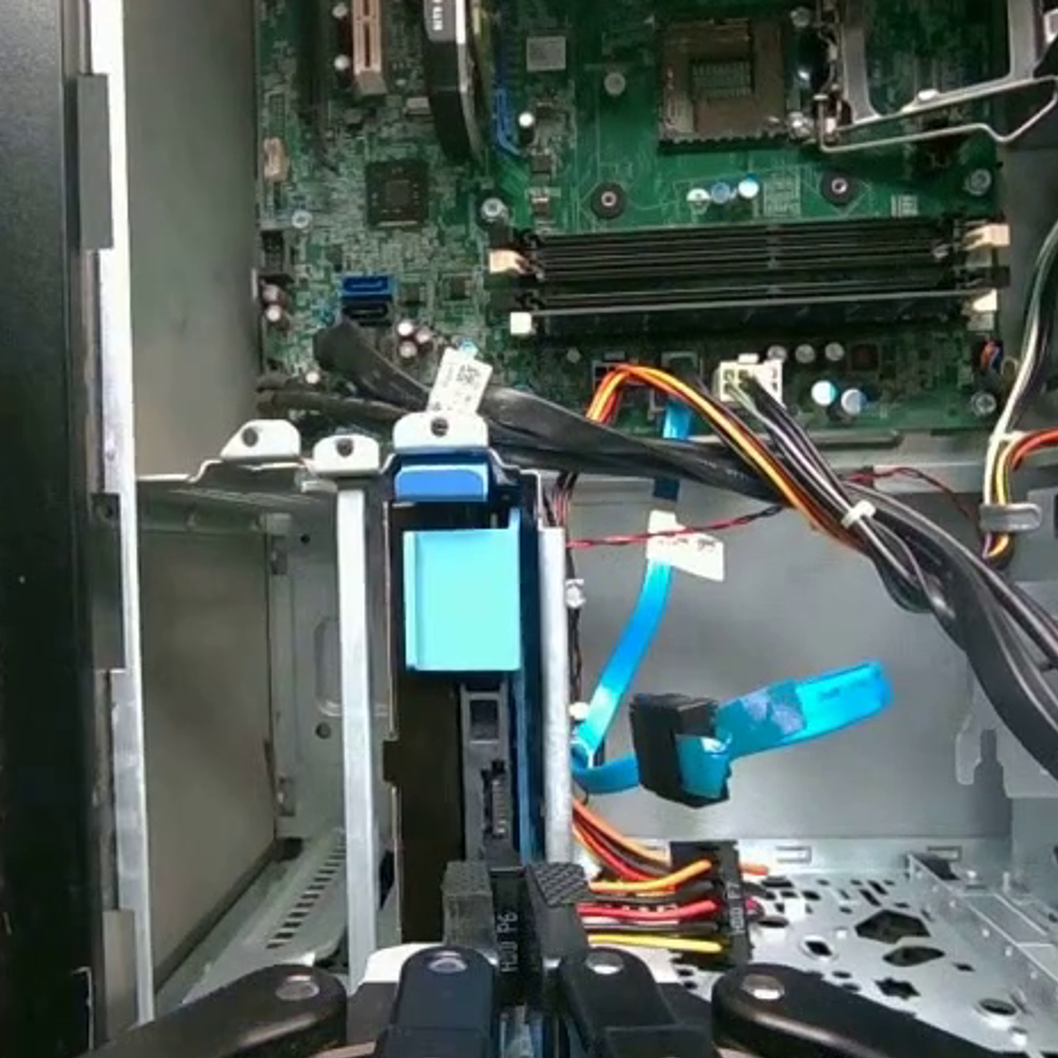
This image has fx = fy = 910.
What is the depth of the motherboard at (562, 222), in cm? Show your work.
Physical size ≈ 23.8 cm
Opposite edges: (261, 222), (997, 222)
Size in the image = 997 - 261 = 736 px
Depth = focal length × physical size / size in the image = 910 × 23.8 / 736 = 29.4 cm
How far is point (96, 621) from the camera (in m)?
0.162
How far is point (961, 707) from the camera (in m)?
0.311
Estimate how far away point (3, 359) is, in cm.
15.9
